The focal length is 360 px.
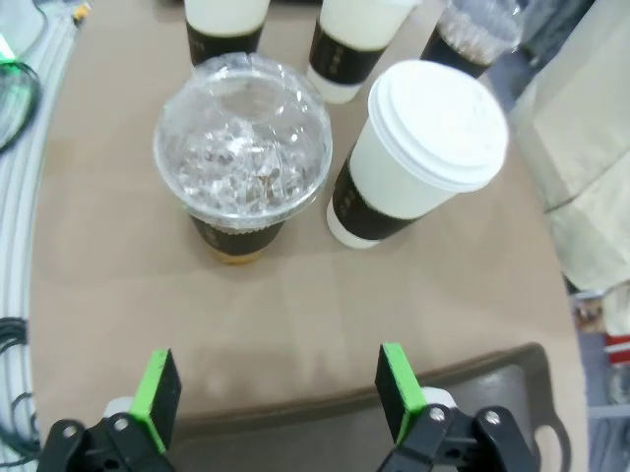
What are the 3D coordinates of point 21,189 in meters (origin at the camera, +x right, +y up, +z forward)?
(-0.437, 0.083, 0.396)

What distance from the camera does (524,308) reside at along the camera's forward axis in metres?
0.353

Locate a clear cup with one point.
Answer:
[241,163]

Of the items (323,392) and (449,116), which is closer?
(449,116)

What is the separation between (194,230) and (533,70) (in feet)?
8.949

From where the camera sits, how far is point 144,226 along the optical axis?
289 mm

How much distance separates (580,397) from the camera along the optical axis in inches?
13.19

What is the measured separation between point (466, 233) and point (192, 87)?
1.033 feet

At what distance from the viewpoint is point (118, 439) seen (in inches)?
2.89

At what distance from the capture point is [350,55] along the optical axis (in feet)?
0.990

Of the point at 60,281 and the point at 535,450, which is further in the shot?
the point at 535,450

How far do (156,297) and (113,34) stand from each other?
1.124 feet

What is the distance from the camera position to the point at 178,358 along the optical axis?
0.263 metres

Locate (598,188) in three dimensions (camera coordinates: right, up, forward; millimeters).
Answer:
(416, 83, 399)

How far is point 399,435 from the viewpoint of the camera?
0.096 meters

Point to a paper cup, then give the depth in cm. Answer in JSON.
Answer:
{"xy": [417, 148], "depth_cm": 17.4}

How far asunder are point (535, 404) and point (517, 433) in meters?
0.319

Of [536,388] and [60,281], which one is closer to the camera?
[60,281]

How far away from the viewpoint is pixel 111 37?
1.129 ft
